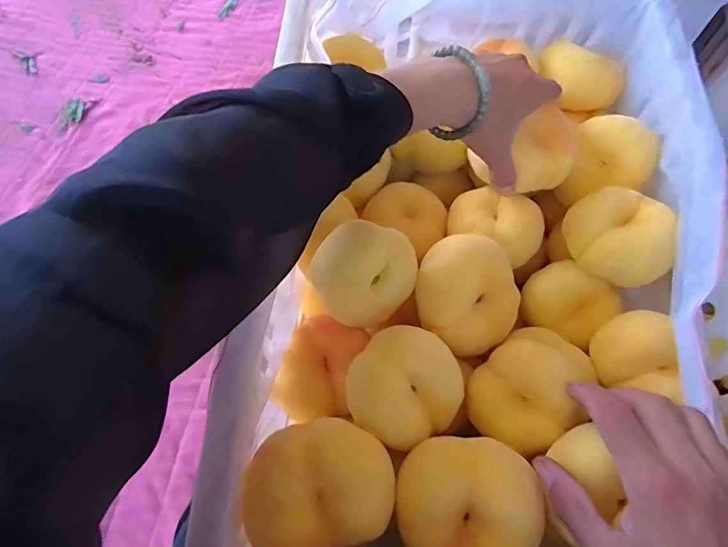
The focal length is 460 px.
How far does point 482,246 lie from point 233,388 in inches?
7.72

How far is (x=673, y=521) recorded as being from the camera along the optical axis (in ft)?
0.69

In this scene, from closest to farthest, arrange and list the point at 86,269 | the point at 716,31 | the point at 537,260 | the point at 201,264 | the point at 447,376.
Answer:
the point at 86,269, the point at 201,264, the point at 447,376, the point at 537,260, the point at 716,31

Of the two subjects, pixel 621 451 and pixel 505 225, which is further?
pixel 505 225

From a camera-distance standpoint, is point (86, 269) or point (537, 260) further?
point (537, 260)

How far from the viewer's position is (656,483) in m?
0.22

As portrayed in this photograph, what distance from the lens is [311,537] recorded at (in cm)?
25.8

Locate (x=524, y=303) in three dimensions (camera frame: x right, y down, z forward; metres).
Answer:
(0.137, 0.026, 0.394)

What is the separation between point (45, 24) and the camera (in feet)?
3.99

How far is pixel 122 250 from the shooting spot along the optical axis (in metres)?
0.18

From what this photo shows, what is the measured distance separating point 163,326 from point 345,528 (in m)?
0.15

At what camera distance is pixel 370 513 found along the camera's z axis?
0.26 m

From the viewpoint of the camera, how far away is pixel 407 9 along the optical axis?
1.403 ft

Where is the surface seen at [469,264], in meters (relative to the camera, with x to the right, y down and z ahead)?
(0.076, -0.006, 0.333)

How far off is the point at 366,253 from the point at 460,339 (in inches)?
3.76

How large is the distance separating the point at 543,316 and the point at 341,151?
0.23m

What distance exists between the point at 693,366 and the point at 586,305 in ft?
0.30

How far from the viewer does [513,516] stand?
0.844 feet

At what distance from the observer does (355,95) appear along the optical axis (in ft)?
0.79

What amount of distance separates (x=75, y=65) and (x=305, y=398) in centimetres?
125.7

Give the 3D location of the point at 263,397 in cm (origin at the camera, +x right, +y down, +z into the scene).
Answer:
(-6.5, 8.0, 29.7)

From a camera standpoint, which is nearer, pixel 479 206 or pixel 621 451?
pixel 621 451

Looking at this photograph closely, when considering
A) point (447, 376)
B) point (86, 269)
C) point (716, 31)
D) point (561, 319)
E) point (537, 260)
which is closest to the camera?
point (86, 269)
